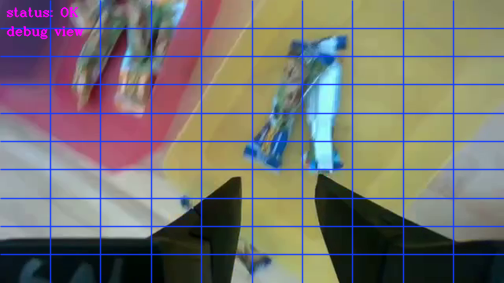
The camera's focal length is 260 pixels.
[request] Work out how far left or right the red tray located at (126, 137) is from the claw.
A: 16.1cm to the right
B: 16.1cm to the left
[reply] B: 16.1cm to the left
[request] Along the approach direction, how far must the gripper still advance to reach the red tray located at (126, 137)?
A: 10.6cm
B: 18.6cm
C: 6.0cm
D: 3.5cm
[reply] B: 18.6cm
